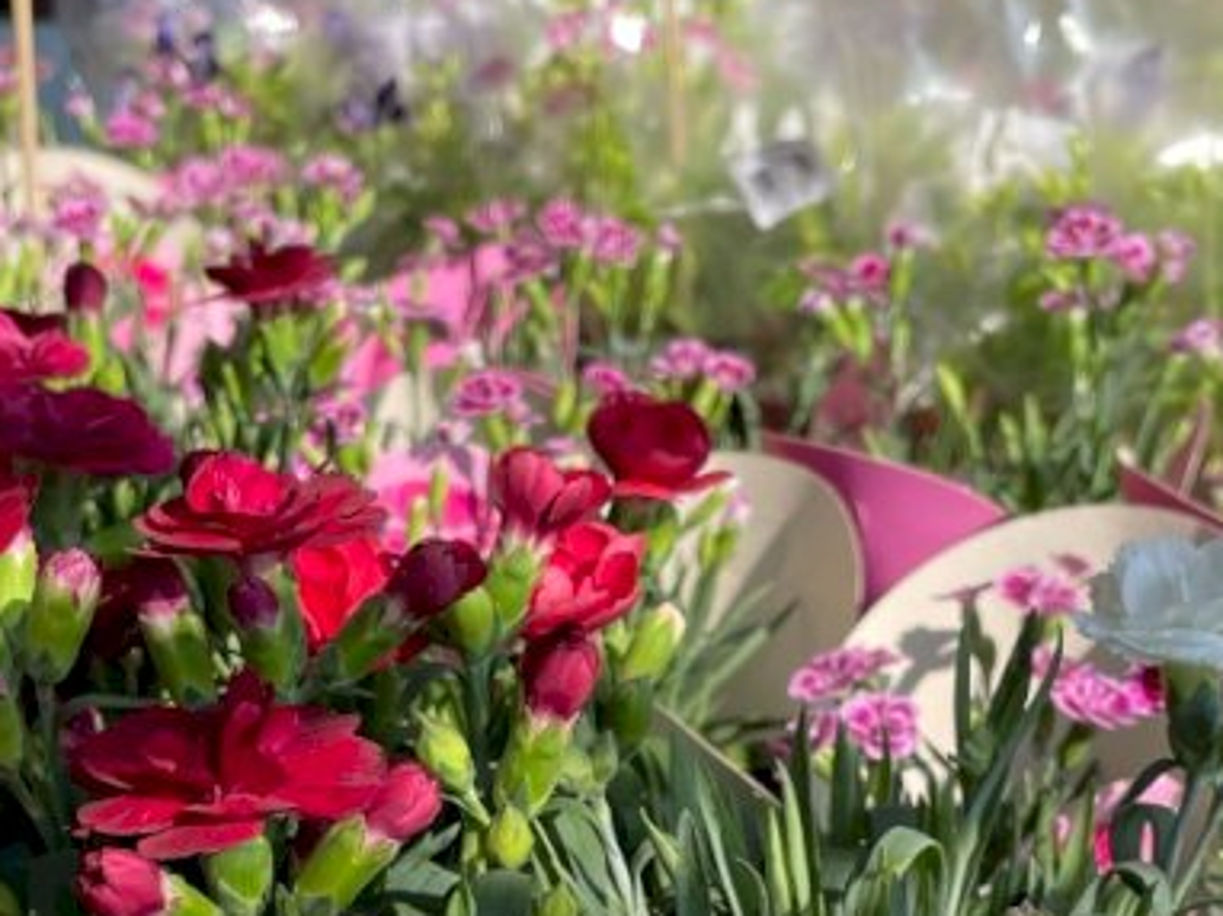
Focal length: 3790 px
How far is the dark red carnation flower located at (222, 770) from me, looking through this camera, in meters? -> 0.536
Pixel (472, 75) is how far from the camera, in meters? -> 1.200
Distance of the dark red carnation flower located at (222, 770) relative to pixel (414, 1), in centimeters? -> 76.9
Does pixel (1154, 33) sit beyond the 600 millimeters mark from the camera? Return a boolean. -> true
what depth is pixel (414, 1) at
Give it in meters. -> 1.253
